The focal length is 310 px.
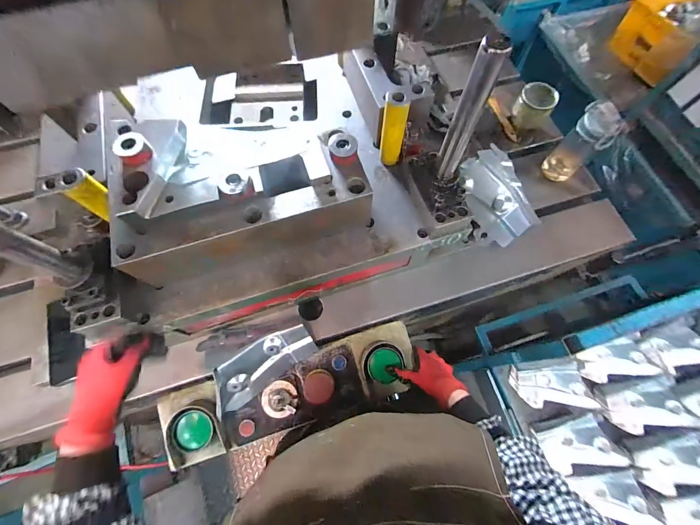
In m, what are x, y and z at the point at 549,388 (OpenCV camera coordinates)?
(0.585, 0.367, 0.917)

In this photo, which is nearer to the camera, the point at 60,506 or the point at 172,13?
the point at 172,13

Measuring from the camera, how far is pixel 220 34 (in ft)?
0.671

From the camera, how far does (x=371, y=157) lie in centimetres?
62.1

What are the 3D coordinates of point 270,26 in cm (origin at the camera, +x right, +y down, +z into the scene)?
(-5.3, -15.6, 20.6)

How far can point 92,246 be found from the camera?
48.5 centimetres

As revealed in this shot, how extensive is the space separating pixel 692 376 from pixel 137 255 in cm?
147.2

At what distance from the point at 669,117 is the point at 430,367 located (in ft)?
5.210

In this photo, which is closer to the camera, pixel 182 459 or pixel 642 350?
pixel 182 459

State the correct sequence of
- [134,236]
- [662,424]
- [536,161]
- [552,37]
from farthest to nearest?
[552,37] > [662,424] > [536,161] > [134,236]

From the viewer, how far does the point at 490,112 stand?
2.483 ft

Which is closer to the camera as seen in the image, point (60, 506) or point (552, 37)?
point (60, 506)

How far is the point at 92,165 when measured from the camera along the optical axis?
0.536 m

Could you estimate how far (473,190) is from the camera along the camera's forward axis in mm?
634

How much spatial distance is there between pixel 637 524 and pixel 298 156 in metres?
1.242

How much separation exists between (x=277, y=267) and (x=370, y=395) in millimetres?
311

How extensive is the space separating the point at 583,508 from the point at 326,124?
691mm

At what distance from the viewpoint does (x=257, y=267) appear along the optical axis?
20.72 inches

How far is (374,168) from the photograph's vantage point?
61.4 centimetres

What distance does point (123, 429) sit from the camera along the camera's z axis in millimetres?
949

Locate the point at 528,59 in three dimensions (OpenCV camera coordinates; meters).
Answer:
(0.990, -1.124, 1.708)

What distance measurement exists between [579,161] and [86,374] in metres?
0.936

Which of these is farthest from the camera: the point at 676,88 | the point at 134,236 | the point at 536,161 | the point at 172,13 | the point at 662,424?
the point at 676,88
